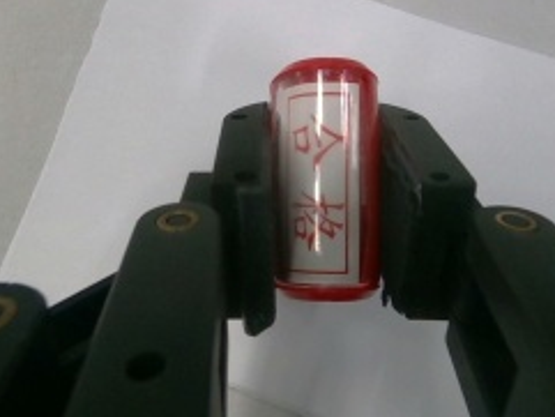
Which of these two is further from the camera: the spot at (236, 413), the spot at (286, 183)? spot at (236, 413)
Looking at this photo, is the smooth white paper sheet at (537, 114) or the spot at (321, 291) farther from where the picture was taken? smooth white paper sheet at (537, 114)
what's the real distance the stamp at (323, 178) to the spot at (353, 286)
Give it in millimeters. 22
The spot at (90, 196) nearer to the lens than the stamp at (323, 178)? No.
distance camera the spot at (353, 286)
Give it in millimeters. 99
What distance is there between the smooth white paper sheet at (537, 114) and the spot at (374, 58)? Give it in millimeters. 44
